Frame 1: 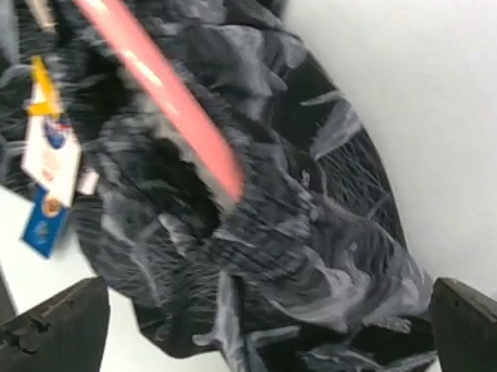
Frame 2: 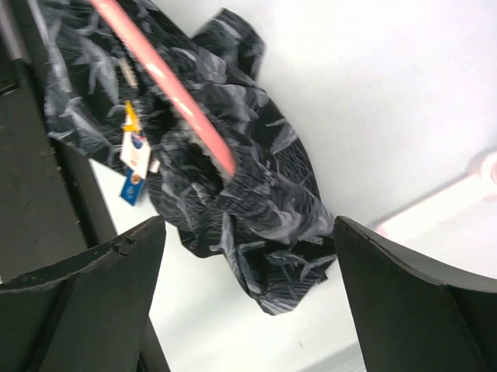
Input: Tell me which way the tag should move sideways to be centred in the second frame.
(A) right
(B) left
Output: (A) right
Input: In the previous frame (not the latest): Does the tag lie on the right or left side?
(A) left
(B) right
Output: (A) left
